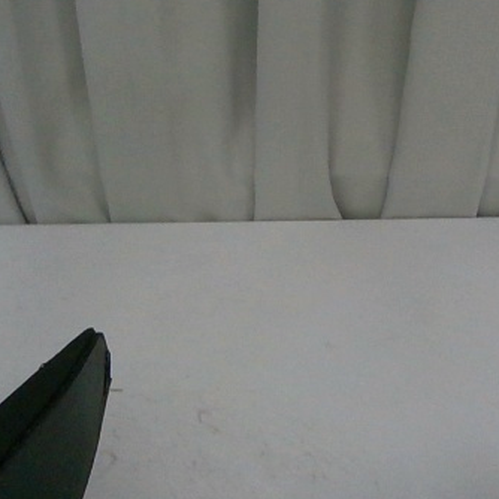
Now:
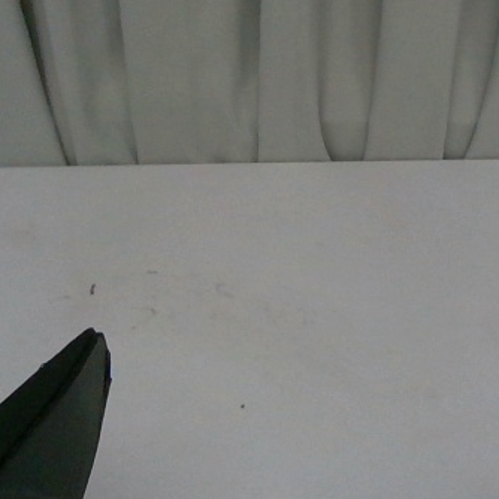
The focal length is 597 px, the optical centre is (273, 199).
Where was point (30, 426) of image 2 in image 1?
on the gripper
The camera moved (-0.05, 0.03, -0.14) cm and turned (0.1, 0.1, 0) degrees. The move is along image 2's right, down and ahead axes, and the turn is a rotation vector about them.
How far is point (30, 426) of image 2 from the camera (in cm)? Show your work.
In image 1: it moves with the camera, so can't triangulate
Estimated depth ~ 7.5 cm
